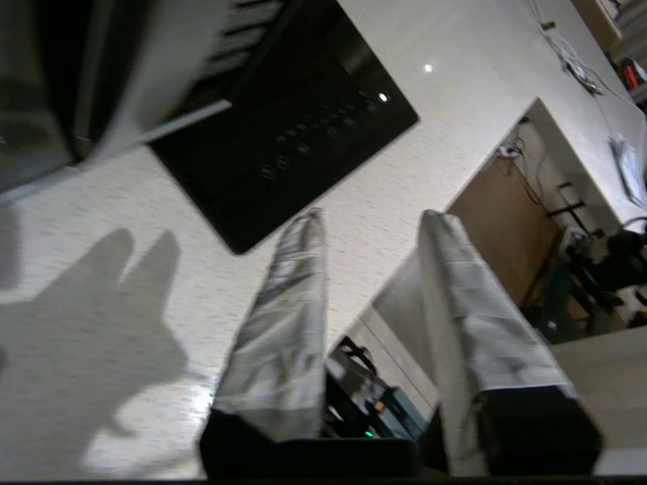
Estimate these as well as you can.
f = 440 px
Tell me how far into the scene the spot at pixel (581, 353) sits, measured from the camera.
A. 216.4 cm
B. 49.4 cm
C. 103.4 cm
B
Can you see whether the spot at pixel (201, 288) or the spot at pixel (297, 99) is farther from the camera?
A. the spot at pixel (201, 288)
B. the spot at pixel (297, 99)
B
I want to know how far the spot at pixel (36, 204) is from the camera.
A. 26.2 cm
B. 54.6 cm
A
